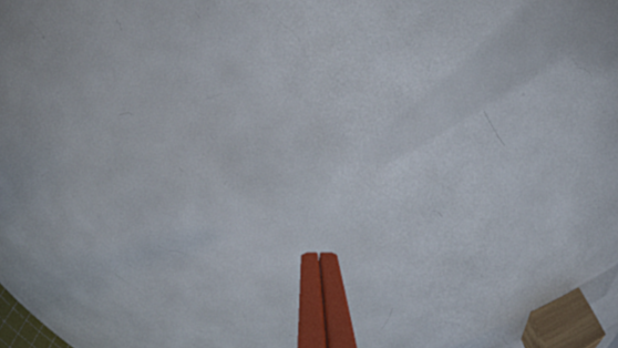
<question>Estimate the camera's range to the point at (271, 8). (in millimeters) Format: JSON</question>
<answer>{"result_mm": 107}</answer>
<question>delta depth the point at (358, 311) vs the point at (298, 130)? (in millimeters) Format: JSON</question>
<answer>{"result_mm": 69}</answer>
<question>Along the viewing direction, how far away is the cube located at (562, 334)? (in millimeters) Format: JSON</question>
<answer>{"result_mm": 183}</answer>
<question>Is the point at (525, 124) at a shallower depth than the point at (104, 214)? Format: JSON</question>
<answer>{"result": true}</answer>
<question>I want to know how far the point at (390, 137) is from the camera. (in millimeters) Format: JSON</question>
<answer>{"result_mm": 135}</answer>
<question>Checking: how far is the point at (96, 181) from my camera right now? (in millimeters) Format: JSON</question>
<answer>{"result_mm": 149}</answer>
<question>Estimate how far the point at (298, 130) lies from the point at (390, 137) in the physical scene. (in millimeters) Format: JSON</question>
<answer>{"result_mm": 42}</answer>
